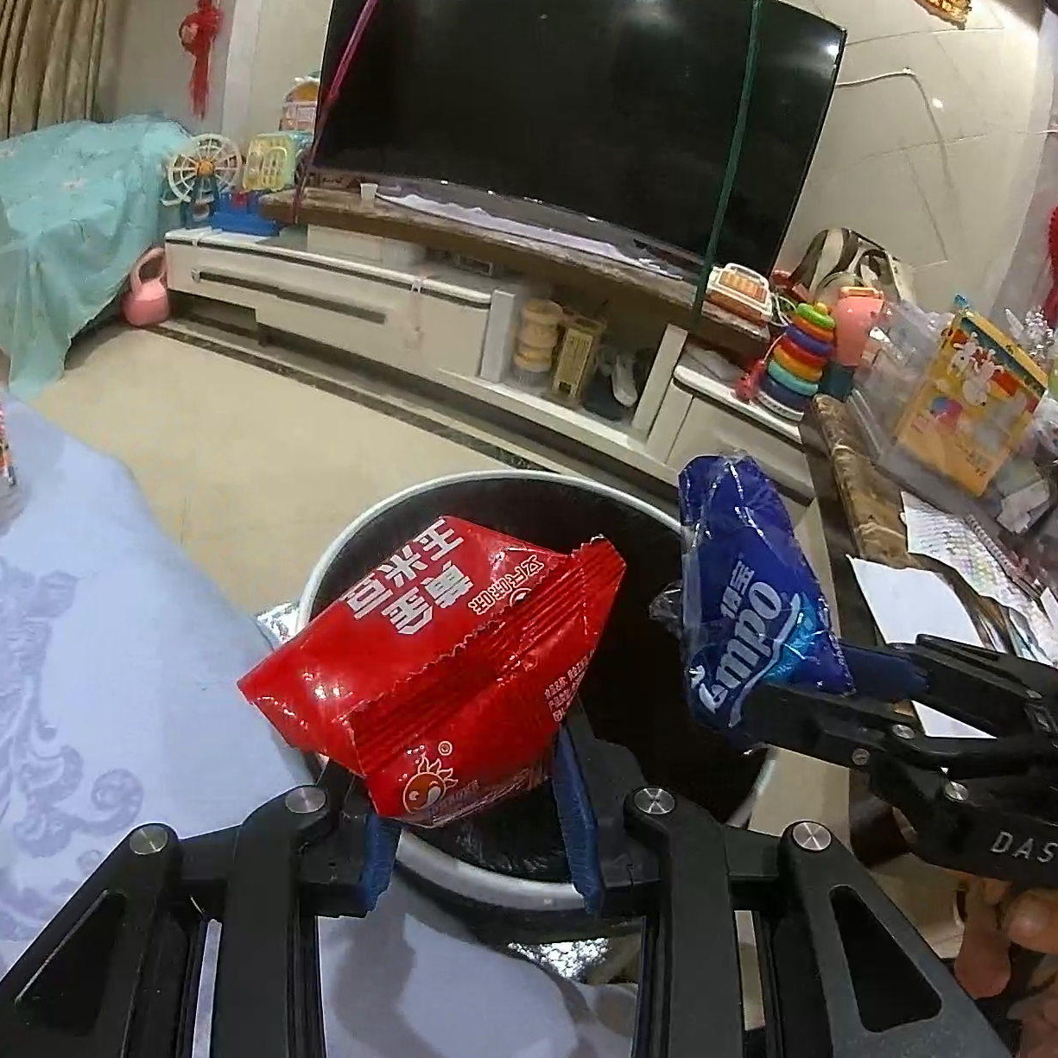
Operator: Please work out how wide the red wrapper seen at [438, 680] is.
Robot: 4.9 centimeters.
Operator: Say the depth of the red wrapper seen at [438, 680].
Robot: 8.6 centimeters.
